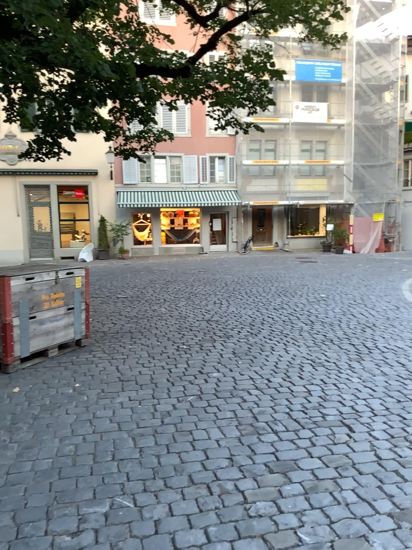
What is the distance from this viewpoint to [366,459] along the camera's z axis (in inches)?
108

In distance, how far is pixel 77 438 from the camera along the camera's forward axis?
120 inches

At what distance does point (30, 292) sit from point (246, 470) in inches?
119

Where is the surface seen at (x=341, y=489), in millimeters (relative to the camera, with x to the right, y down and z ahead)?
(730, 1184, 2441)

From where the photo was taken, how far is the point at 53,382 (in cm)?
410

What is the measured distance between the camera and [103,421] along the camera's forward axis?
330 centimetres

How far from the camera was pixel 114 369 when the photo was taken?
4.48 metres

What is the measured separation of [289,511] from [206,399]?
1.53m

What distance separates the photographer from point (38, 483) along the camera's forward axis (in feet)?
8.27

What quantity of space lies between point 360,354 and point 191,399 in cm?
216

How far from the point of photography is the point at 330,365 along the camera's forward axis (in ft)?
15.0

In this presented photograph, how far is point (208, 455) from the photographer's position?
2807 millimetres

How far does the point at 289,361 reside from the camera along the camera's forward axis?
4.74 meters

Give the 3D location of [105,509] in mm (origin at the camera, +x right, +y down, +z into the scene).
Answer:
(-503, 1207, 2287)

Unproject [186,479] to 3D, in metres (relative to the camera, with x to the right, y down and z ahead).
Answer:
(-0.10, 1.18, 2.55)

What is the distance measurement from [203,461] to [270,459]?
0.40 meters
